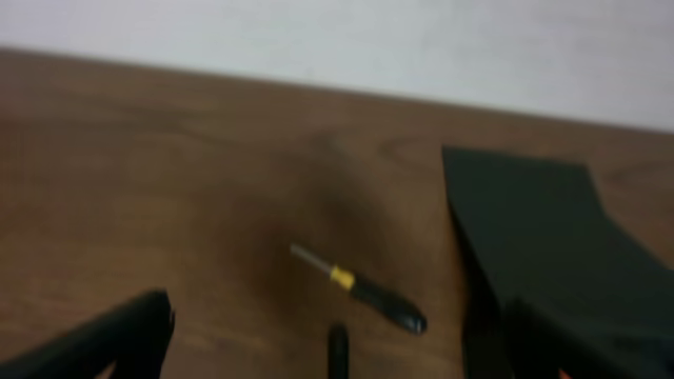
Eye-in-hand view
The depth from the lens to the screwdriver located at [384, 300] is 32.1 cm.
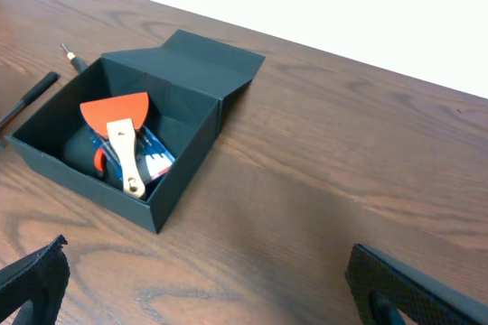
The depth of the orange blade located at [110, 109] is 41.1 cm.
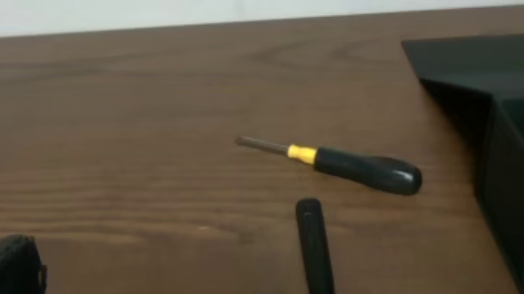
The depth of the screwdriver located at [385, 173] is 34.5 cm.
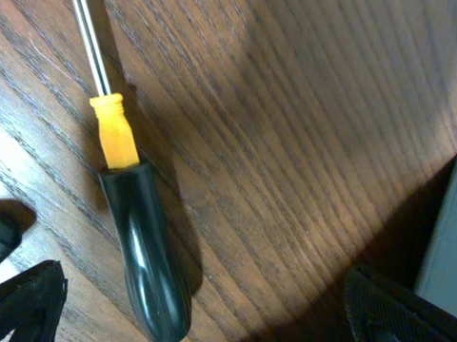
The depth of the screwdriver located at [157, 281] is 11.1 cm.
